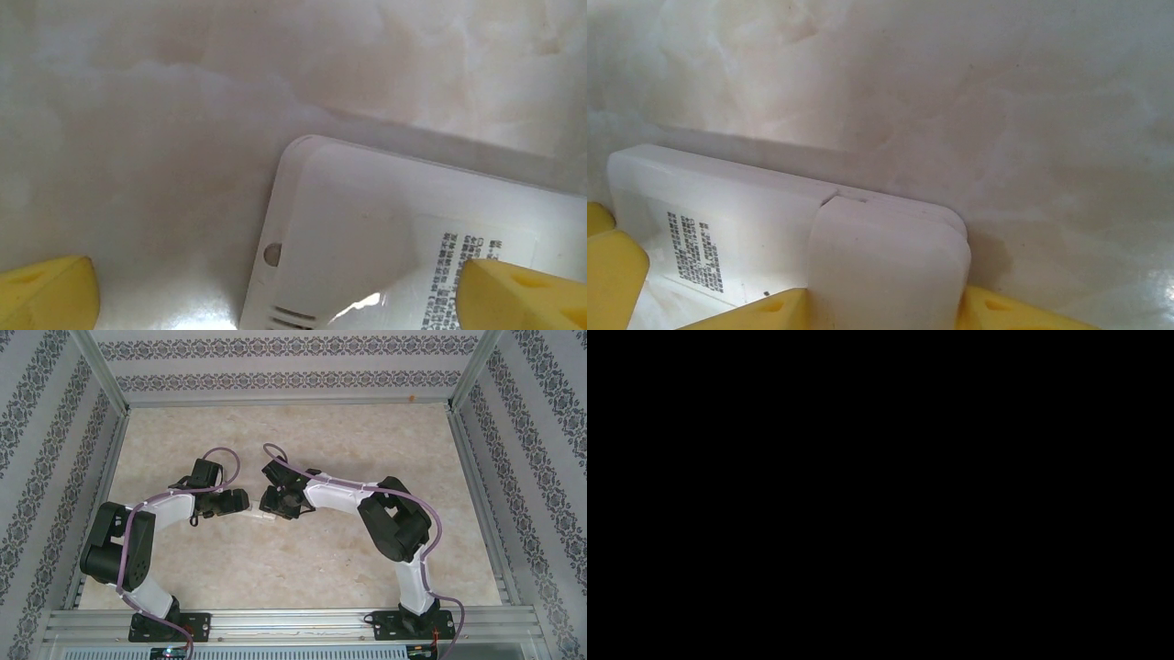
What's the sideways correction so the jaws line up with the white remote control at pixel [373, 225]?
Answer:
21 millimetres right
The white remote control at pixel [373, 225]: how far in front of the fingers, along the direction the hand points?
Answer:
8 millimetres
In the gripper frame, how far must I translate up or down so I'm aligned with the white remote control at pixel [373, 225]?
Answer:
7 millimetres up
